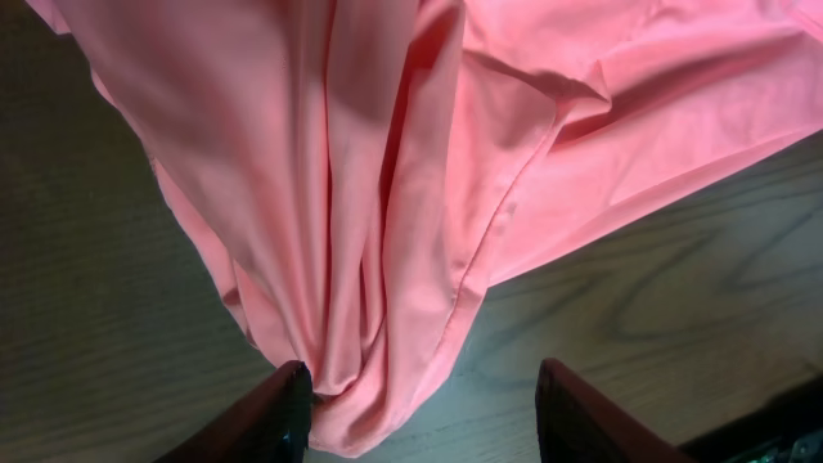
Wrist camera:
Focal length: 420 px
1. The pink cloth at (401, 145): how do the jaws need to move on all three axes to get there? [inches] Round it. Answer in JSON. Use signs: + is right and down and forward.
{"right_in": 0, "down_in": -1, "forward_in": 3}
